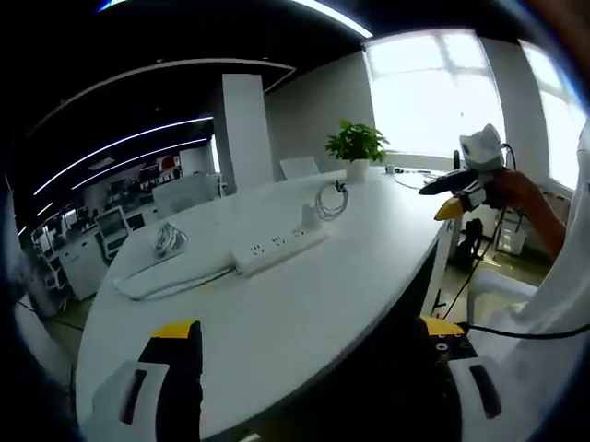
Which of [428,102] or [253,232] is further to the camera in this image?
[428,102]

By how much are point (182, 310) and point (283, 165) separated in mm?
1571

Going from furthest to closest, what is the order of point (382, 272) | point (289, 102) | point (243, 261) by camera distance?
point (289, 102)
point (243, 261)
point (382, 272)

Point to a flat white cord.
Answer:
[184,284]

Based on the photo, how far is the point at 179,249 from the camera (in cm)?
45.5

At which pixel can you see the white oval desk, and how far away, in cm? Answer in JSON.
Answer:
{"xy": [305, 313], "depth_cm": 21.9}

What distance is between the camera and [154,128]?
3.111 meters

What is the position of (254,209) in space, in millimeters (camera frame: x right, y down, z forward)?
(-192, -91, 727)

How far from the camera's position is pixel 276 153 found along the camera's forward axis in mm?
3773

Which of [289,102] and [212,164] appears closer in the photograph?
[289,102]

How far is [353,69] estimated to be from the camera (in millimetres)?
1945

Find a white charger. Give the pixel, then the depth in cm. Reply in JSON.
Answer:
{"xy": [310, 220], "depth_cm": 39.4}

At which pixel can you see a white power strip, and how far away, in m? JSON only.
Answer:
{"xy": [275, 248], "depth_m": 0.346}

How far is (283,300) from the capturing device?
0.806 feet

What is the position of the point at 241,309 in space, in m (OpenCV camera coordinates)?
(-0.085, 0.102, 0.235)

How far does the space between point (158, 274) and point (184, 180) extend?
3.688 ft

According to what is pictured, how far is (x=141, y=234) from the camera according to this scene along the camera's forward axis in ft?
2.285

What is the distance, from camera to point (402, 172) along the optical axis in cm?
128.2

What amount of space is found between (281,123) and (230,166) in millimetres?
1467

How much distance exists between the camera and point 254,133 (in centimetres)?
271.4

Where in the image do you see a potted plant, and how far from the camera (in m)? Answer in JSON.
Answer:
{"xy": [357, 145], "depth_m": 0.960}

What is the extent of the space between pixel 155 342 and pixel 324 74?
3406mm
